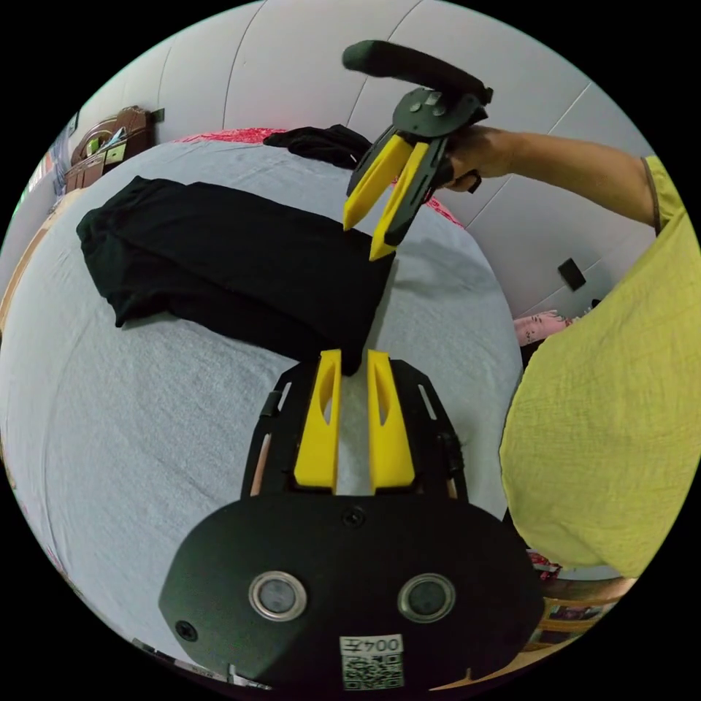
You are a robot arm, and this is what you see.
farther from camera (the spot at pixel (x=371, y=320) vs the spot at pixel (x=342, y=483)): the spot at pixel (x=371, y=320)
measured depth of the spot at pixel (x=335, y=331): 19.5 cm
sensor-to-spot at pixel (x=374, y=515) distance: 4.6 cm
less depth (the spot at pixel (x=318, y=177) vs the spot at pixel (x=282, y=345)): the spot at pixel (x=282, y=345)
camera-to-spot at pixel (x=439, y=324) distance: 26.5 cm
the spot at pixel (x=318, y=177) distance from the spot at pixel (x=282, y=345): 39.7 cm
